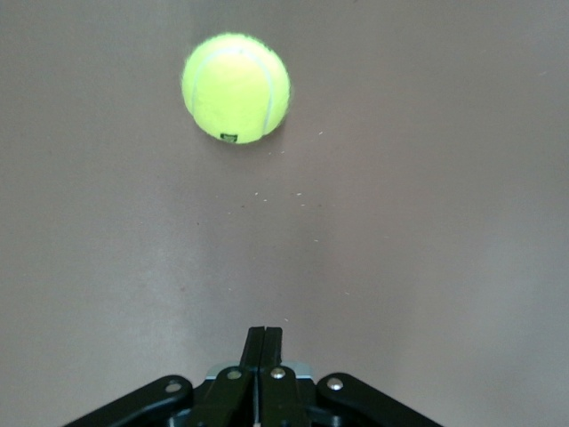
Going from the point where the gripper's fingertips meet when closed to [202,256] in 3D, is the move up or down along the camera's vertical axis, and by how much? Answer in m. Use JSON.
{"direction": "up", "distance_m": 0.029}

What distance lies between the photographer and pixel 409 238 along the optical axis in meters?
0.33

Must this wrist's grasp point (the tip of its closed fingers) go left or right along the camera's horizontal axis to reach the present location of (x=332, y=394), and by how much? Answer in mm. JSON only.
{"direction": "right", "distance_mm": 24}

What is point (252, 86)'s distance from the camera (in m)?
0.21

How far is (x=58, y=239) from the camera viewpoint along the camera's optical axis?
26.6 centimetres

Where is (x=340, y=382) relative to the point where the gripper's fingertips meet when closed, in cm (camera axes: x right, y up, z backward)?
(2.7, 1.0, 5.6)

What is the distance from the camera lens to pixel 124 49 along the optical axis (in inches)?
9.22

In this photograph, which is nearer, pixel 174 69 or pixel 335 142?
pixel 174 69

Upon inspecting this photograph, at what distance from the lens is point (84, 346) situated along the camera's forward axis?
30.1 centimetres

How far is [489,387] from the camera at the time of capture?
42.6 centimetres

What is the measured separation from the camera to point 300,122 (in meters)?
0.27

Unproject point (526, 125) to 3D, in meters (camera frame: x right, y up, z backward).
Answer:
(0.221, 0.084, -0.315)

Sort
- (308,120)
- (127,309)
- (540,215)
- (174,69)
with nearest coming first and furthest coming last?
(174,69), (308,120), (127,309), (540,215)

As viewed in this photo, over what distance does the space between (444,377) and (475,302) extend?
0.10 metres

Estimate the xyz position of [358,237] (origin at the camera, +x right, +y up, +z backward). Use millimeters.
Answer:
(66, -19, -318)

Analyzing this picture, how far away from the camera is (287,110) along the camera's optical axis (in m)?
0.27

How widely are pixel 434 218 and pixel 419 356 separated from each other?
6.48 inches

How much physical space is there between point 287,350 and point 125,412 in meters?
0.26

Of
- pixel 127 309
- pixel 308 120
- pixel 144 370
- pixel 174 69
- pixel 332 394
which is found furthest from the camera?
pixel 144 370

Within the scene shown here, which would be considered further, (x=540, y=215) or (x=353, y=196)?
(x=540, y=215)

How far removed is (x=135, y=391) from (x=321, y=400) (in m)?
0.06

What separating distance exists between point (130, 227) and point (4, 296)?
0.375 feet

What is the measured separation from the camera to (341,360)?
363mm

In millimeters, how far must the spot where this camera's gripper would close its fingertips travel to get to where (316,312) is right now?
179

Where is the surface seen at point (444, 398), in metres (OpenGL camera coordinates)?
(0.191, -0.221, -0.415)

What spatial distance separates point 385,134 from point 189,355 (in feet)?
0.88
